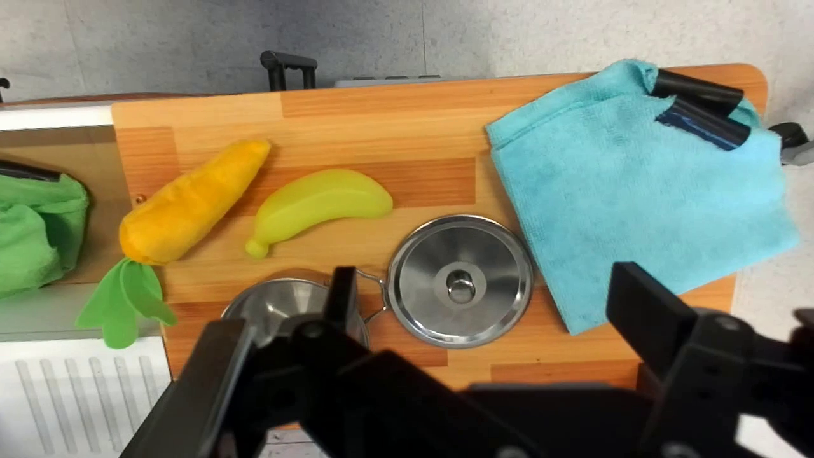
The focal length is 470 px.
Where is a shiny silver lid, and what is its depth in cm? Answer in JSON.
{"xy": [461, 285], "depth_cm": 31.5}
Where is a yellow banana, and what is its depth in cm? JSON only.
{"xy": [321, 203], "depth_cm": 28.1}
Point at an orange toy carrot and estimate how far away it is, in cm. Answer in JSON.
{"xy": [193, 200], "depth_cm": 27.5}
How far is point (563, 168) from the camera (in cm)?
28.1
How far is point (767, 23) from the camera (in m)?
0.74
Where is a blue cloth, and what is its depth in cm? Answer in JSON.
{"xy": [636, 191], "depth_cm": 27.9}
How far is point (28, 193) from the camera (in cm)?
39.2
